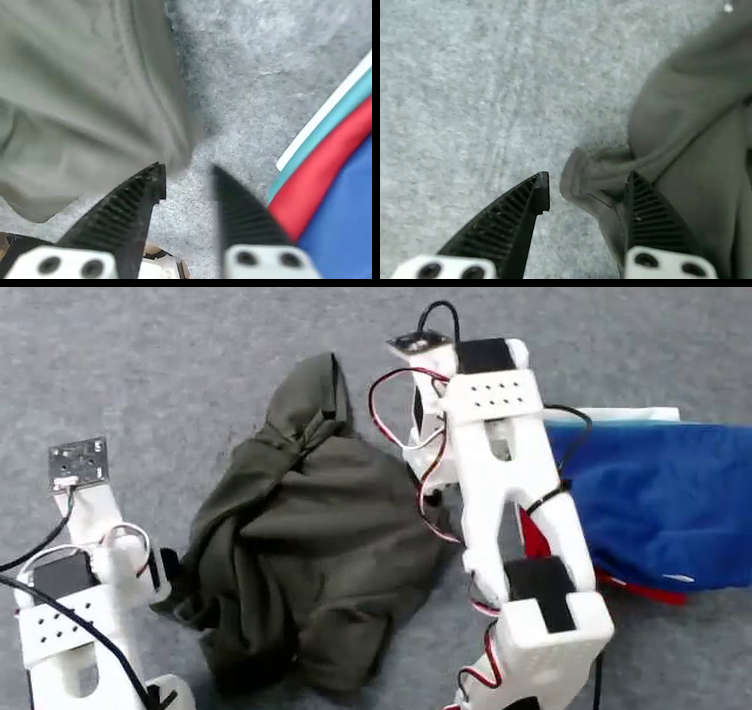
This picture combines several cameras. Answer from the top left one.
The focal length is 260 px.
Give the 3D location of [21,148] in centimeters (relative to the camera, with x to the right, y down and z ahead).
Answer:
(-12.4, 0.9, 20.3)

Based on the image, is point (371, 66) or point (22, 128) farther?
point (22, 128)

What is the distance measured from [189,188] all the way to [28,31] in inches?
6.23

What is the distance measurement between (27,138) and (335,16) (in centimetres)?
21.5

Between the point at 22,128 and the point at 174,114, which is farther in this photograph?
the point at 22,128

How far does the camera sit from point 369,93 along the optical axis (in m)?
0.139

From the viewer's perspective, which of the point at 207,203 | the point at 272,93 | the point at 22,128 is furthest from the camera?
the point at 207,203

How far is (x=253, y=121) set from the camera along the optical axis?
7.19 inches

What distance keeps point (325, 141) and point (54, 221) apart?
0.821 ft

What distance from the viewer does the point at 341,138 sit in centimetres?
14.6

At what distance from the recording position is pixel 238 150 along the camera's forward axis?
19.7 cm

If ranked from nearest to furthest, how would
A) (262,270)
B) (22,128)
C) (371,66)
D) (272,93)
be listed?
(262,270), (371,66), (272,93), (22,128)

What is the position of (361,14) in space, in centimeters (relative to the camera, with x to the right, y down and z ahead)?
(9.7, -6.6, 14.2)

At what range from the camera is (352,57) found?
154 mm

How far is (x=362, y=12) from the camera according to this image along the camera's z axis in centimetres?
14.2

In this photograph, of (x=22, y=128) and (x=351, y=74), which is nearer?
(x=351, y=74)

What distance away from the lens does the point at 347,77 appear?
0.516 ft

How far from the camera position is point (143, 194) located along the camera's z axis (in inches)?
4.26

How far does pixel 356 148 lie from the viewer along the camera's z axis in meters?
0.145

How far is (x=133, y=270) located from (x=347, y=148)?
127 millimetres

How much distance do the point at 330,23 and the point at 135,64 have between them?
0.112m

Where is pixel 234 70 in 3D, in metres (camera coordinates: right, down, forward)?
(0.033, -0.041, 0.165)

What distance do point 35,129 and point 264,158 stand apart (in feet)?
0.550
